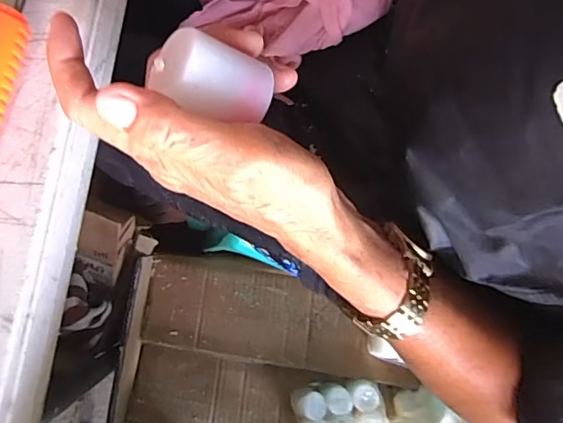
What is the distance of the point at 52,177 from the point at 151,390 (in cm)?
55.7

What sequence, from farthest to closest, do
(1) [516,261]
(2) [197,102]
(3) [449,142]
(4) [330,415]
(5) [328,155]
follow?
(4) [330,415]
(5) [328,155]
(1) [516,261]
(3) [449,142]
(2) [197,102]

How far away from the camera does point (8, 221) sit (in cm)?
21.7

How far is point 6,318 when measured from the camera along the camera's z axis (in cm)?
21.3

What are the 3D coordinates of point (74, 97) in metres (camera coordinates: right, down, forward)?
(-0.083, -0.046, 0.184)

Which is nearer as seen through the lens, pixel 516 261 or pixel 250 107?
pixel 250 107

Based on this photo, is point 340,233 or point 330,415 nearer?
point 340,233

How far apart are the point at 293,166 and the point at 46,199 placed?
12.3 cm

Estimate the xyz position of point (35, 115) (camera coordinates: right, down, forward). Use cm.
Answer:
(-12.1, -4.7, 22.4)

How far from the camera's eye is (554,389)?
0.825 ft

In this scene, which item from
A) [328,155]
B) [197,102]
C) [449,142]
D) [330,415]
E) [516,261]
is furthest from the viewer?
[330,415]

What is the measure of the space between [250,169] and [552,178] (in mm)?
97

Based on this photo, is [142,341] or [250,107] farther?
[142,341]

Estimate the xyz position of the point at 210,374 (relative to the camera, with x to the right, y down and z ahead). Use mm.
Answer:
(-106, 233, 730)

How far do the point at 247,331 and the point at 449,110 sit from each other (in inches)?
22.38

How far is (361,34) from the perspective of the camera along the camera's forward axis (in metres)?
0.358

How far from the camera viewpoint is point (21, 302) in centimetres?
21.6

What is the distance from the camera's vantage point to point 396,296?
0.788 ft

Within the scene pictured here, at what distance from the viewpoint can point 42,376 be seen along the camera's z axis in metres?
0.240

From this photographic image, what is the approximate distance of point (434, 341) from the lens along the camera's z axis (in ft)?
0.851

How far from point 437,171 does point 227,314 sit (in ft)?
1.775

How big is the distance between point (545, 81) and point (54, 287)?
22.2 centimetres

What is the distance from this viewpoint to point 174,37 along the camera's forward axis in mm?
193
